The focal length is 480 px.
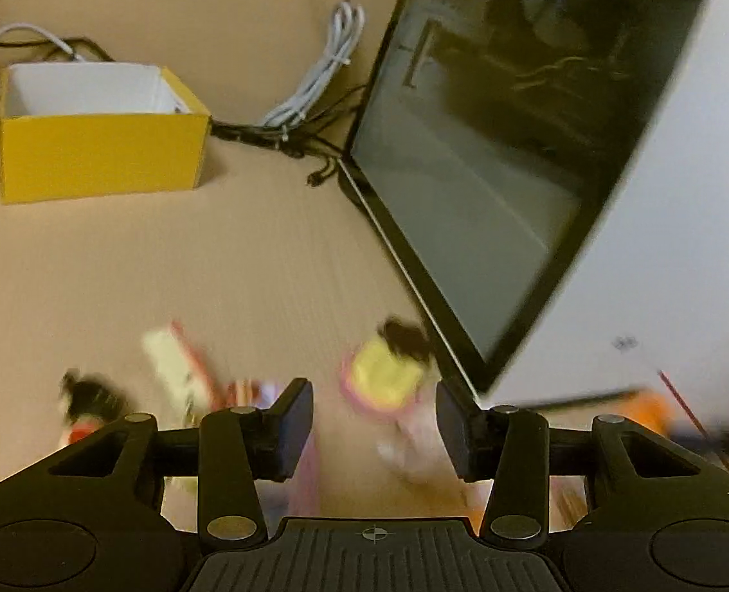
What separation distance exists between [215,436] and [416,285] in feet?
0.965

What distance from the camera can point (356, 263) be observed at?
1.374 feet

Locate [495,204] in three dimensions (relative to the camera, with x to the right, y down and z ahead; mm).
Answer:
(83, -58, 292)

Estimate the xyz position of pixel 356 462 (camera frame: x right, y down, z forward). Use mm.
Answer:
(-5, 93, 258)

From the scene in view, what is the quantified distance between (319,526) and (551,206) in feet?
0.739

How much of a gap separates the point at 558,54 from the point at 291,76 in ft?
1.214

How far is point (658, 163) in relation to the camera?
0.648 feet

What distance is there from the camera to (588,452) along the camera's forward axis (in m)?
0.087

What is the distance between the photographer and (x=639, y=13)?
0.181 m

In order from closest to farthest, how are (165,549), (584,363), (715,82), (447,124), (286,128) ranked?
1. (165,549)
2. (715,82)
3. (584,363)
4. (447,124)
5. (286,128)

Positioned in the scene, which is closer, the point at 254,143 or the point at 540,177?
the point at 540,177

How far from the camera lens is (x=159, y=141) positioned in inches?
14.43

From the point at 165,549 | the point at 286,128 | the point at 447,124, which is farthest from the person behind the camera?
the point at 286,128

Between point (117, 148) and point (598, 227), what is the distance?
0.357m

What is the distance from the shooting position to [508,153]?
28.3 centimetres

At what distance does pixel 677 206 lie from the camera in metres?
0.223

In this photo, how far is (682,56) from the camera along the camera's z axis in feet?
0.534

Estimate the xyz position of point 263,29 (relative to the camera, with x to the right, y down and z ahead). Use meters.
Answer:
(-0.117, -0.303, 0.482)

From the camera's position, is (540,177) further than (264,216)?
No

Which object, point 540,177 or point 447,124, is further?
point 447,124

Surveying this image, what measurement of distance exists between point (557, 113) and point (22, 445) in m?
0.337

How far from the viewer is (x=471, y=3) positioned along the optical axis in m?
0.331
